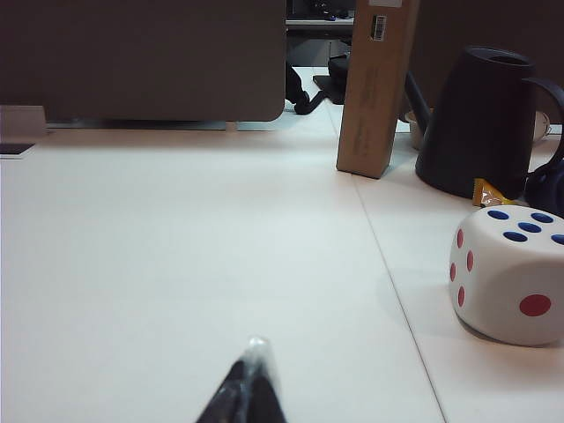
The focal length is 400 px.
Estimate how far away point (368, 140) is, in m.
0.554
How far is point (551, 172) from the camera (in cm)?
46.9
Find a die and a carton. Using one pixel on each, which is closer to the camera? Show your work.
Die: at (510, 274), depth: about 27.5 cm
Carton: at (378, 84), depth: about 51.8 cm
Depths: 27.5 < 51.8
Answer: die
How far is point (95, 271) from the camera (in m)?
0.372
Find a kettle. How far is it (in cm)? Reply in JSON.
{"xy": [480, 119], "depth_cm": 48.8}
